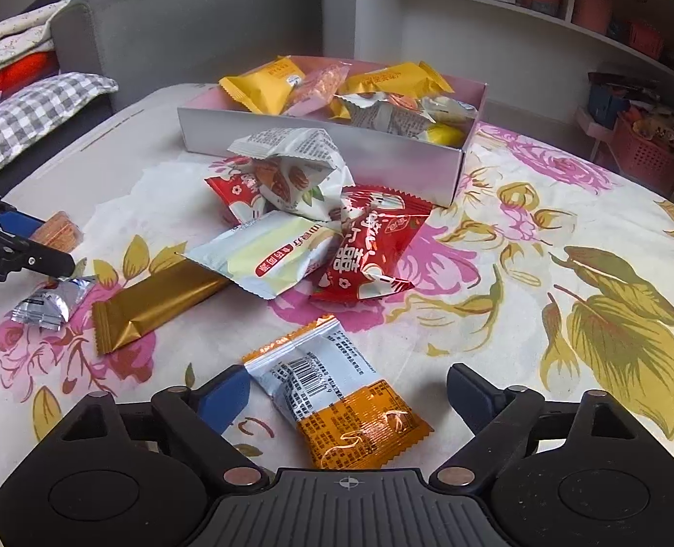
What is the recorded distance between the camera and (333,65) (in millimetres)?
366

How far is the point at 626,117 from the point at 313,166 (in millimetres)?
915

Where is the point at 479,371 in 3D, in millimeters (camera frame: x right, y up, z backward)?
(68, -47, -161)

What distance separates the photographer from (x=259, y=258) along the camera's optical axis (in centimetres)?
17.9

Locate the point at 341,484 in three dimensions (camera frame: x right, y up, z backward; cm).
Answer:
(0.0, -3.6, -5.5)

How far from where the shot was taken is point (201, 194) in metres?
0.266

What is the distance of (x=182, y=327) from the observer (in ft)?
0.585

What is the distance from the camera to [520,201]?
0.259 m

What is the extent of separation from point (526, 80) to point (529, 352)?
1.129 m

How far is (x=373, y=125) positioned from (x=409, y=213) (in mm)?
95

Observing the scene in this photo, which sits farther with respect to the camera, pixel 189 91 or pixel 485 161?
pixel 189 91

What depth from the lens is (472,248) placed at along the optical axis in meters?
0.219

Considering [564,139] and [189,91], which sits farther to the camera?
[564,139]

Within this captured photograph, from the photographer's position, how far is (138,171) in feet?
0.981

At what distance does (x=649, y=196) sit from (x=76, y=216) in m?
0.578

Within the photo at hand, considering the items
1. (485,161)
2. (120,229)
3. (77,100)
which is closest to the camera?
(120,229)

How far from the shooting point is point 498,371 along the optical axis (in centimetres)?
16.1

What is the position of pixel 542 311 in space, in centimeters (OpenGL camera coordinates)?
(11.7, -2.1, -18.4)

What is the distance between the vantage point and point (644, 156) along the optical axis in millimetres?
585

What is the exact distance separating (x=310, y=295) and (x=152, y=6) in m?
0.643

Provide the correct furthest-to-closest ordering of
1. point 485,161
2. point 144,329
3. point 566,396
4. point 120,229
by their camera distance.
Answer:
point 485,161 → point 120,229 → point 144,329 → point 566,396

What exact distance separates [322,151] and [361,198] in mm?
33

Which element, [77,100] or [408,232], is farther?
[77,100]
